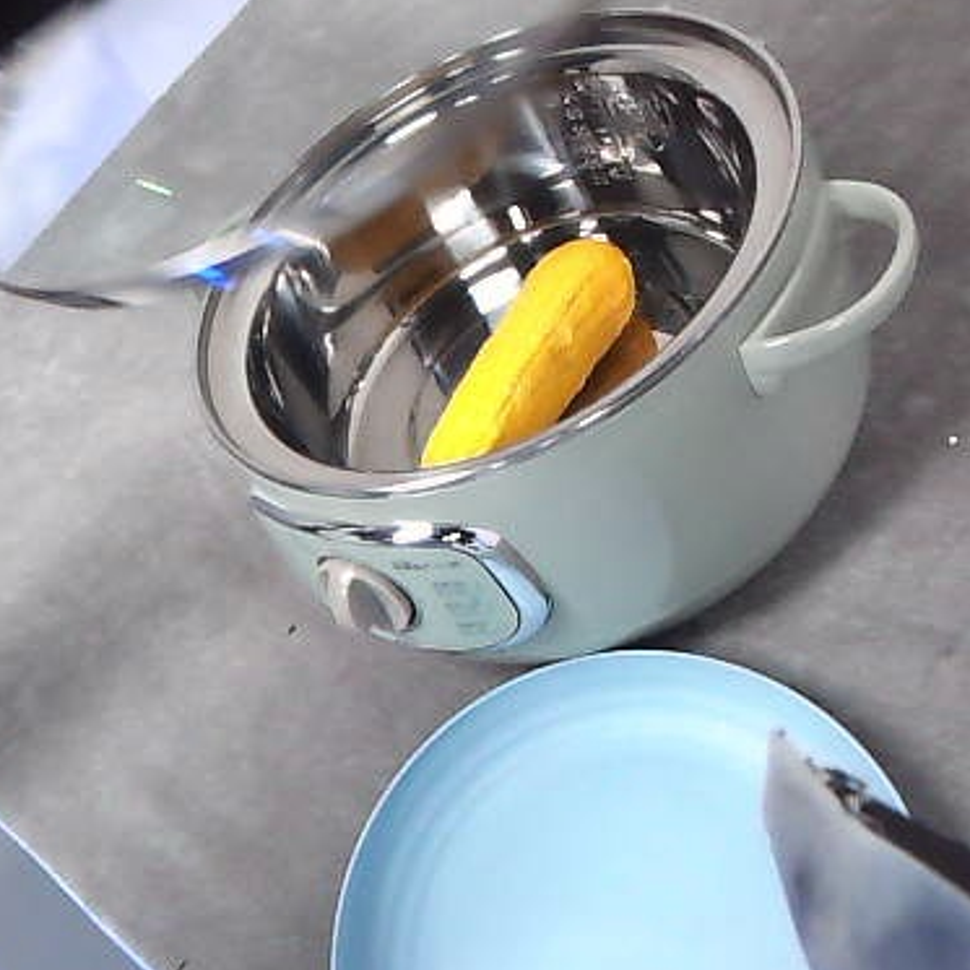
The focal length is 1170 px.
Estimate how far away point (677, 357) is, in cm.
35.9
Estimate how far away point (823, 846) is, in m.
0.101
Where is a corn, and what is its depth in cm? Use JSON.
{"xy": [573, 302], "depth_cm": 46.8}
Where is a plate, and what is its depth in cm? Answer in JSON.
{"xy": [568, 953], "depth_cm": 8.7}
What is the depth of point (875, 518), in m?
0.449
